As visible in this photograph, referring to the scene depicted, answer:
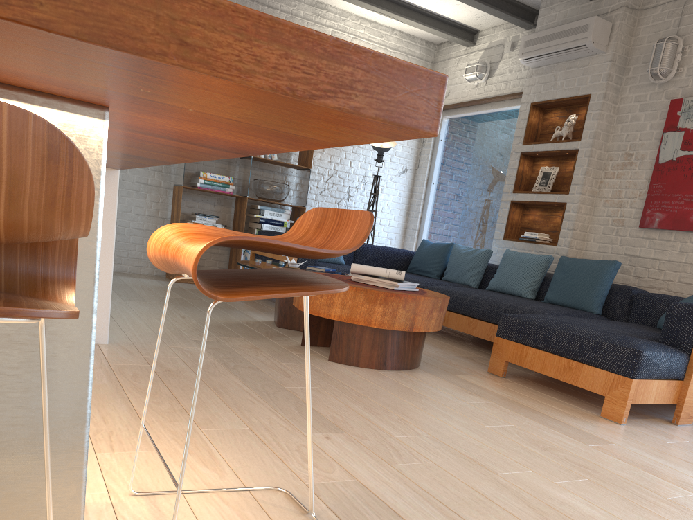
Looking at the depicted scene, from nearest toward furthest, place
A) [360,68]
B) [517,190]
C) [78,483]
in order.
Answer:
[360,68] → [78,483] → [517,190]

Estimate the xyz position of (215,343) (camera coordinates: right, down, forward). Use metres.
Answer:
(-0.75, 0.47, 3.43)

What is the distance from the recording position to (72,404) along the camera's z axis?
988 millimetres

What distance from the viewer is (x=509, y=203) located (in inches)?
236

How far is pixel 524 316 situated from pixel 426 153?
13.9ft

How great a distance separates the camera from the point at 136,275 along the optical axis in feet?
20.2

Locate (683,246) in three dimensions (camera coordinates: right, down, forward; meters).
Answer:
(2.50, -0.09, 4.58)

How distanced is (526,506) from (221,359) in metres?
1.79

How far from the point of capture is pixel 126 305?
13.9 feet

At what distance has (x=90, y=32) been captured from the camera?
598mm

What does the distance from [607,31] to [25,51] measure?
17.8ft

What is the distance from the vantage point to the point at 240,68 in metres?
0.67

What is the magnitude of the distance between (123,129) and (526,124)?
206 inches

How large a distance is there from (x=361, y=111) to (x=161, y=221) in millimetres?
5931

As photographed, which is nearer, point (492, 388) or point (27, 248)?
point (27, 248)

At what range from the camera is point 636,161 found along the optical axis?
199 inches

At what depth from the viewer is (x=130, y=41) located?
24.2 inches

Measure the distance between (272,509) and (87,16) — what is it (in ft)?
3.98

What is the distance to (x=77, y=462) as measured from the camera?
1.00 m

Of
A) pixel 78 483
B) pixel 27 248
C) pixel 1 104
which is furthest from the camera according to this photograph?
pixel 78 483

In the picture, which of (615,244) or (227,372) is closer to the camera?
(227,372)

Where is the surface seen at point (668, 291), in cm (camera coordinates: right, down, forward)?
(244, 24, 461)

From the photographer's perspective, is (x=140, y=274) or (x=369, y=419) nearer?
(x=369, y=419)
